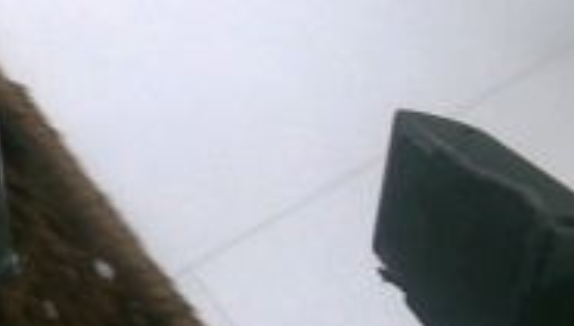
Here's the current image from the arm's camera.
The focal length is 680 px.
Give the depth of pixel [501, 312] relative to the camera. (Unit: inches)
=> ~3.5 in
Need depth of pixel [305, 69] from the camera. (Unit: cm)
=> ~36.9 cm
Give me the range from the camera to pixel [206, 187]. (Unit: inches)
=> ~11.8 in
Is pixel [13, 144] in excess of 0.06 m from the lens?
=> yes
